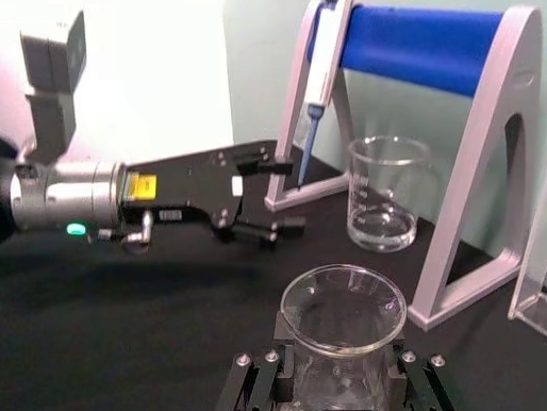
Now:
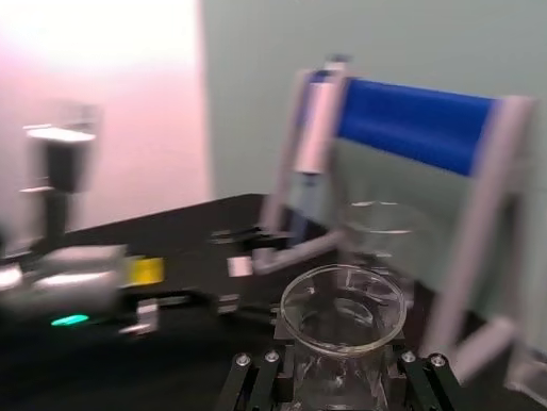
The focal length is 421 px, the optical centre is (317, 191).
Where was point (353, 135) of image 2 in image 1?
[360, 65]
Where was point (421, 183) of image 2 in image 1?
[431, 117]
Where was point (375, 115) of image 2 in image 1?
[379, 40]
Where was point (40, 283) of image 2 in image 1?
[41, 191]
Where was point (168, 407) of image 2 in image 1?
[173, 319]
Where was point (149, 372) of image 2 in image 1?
[158, 289]
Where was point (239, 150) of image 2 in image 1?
[257, 94]
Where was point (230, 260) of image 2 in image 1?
[227, 180]
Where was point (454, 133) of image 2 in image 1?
[456, 52]
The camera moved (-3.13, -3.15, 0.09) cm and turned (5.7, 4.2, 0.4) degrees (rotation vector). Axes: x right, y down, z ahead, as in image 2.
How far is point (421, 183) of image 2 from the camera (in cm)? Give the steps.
In image 1: (431, 117)
Lens distortion: small
Corrected for the turn = (431, 117) rotated by (-5.7, -4.2, -0.4) degrees = (397, 160)
Parallax in x = 397 − 421 = -24 px
Pixels from centre = 397 − 317 = 80 px
Depth = (focal length × move right − pixels from centre × move ahead) / parallax = (421 × (-3.13) − 80 × 0.09) / (-24) = (-1317.73 − 7.2) / (-24) = -1324.93 / (-24) = 55.2 cm
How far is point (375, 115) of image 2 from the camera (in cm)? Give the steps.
In image 1: (379, 40)
Lens distortion: small
Corrected for the turn = (379, 40) rotated by (-5.7, -4.2, -0.4) degrees = (345, 86)
Parallax in x = 345 − 375 = -30 px
Pixels from centre = 345 − 317 = 28 px
Depth = (focal length × move right − pixels from centre × move ahead) / parallax = (421 × (-3.13) − 28 × 0.09) / (-30) = (-1317.73 − 2.52) / (-30) = -1320.25 / (-30) = 44.0 cm
